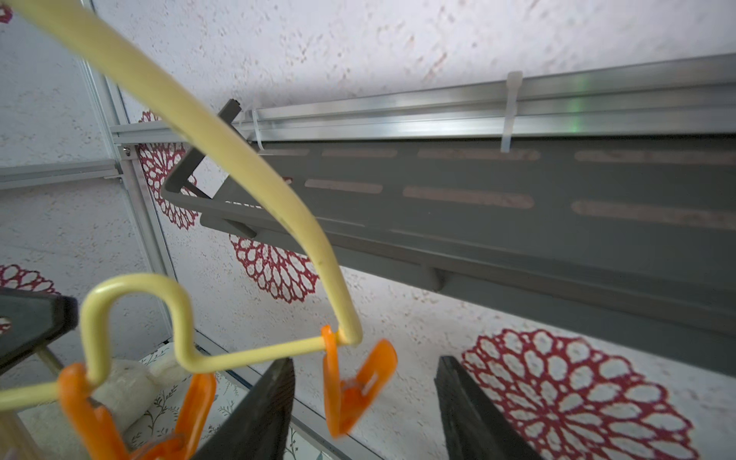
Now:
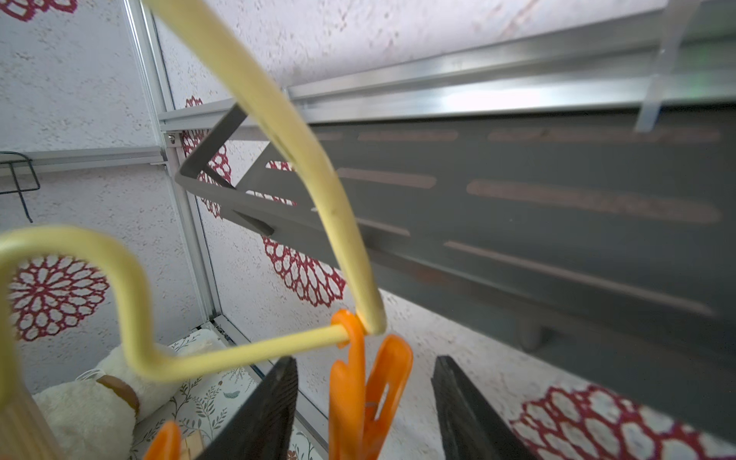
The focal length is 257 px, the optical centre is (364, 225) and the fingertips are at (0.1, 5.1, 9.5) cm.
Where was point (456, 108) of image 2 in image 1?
[394, 133]
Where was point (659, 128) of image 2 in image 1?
[516, 150]
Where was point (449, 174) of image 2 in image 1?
[391, 183]
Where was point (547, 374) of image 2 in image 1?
[475, 327]
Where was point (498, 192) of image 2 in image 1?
[423, 195]
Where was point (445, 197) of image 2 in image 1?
[389, 200]
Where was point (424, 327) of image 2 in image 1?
[386, 306]
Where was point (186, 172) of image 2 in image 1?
[169, 187]
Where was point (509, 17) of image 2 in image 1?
[428, 67]
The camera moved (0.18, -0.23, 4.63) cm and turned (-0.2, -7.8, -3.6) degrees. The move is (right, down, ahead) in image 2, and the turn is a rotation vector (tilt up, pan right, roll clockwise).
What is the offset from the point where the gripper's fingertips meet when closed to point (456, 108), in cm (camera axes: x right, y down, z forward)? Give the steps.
In image 1: (394, 133)
Lens distortion: small
Without the rotation = (394, 133) rotated by (0.2, 7.8, 3.6) degrees = (436, 133)
Parallax in y = 133 − 108 = 25 px
Pixels from centre = 133 − 225 = -92 px
Depth = (focal length × move down − pixels from centre × move ahead) ÷ parallax = (257 × (-0.23) − (-92) × 4.63) ÷ 25 = (-59.11 − (-425.96)) ÷ 25 = 366.85 ÷ 25 = 14.7 cm
Right of the camera ≈ 5.2 cm
Down from the camera ≈ -6.2 cm
From the fingertips = (right, down, depth) − fingertips = (5.2, -6.2, 14.7) − (0.1, 5.1, 9.5) = (5.1, -11.3, 5.2) cm
Between the fingers? no
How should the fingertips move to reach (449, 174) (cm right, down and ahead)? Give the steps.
In image 1: (391, 183)
Lens distortion: small
Without the rotation = (391, 183) rotated by (0.2, 7.8, 3.6) degrees = (430, 184)
Parallax in x = 430 − 449 = -19 px
Pixels from centre = 430 − 364 = 66 px
Depth = (focal length × move right − pixels from centre × move ahead) ÷ parallax = (257 × 0.18 − 66 × 4.63) ÷ (-19) = (46.26 − 305.58) ÷ (-19) = -259.32 ÷ (-19) = 13.6 cm
Right of the camera ≈ 4.5 cm
Down from the camera ≈ -2.5 cm
From the fingertips = (right, down, depth) − fingertips = (4.5, -2.5, 13.6) − (0.1, 5.1, 9.5) = (4.4, -7.6, 4.1) cm
Between the fingers? no
